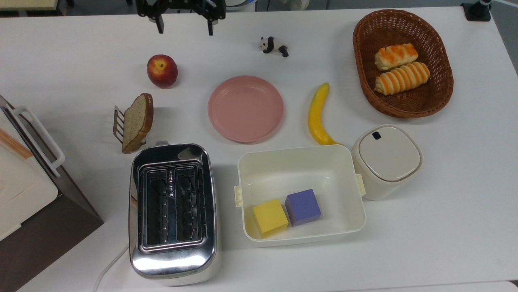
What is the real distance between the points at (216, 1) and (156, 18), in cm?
11.7
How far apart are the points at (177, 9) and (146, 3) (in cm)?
6.0
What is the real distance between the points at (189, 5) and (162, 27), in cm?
9.9
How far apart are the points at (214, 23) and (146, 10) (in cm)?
11.9
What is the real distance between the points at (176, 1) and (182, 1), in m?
0.017
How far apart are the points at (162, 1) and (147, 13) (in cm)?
4.6
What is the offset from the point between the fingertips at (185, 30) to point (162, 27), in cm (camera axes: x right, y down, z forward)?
-4.2, -0.4, -0.5
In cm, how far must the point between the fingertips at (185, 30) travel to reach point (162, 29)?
4.4
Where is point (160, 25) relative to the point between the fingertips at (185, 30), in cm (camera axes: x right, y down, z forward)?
-4.2, -0.1, -2.4
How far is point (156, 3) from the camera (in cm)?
62.4
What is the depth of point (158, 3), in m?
0.619
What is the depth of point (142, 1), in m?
0.602
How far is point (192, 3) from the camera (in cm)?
59.8
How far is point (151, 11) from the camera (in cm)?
63.2
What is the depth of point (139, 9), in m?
0.620
